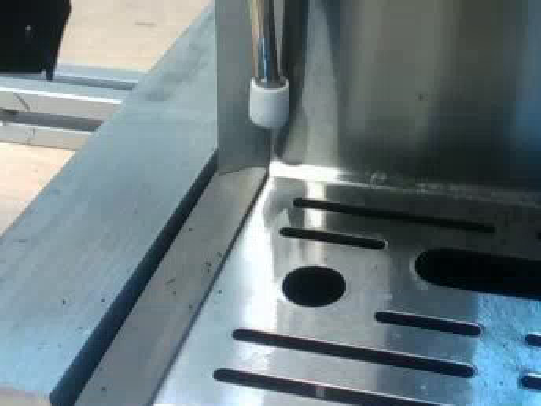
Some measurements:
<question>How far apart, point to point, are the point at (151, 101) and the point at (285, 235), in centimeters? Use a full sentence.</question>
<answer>A straight line from the point at (151, 101) to the point at (285, 235) would be 11.5 cm long.</answer>
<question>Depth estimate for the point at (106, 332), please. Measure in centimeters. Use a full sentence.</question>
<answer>Seen from the camera, the point at (106, 332) lies at a depth of 28.6 cm.</answer>
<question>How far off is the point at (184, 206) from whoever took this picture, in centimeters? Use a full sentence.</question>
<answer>In this image, the depth of the point at (184, 206) is roughly 33.5 cm.</answer>
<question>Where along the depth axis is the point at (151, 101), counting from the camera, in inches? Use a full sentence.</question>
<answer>The estimated depth of the point at (151, 101) from the camera is 15.6 in.</answer>
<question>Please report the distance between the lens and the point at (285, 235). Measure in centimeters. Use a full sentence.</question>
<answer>Looking through the camera, the point at (285, 235) is about 30.9 cm away.</answer>
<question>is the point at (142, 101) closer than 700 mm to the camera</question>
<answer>Yes.</answer>
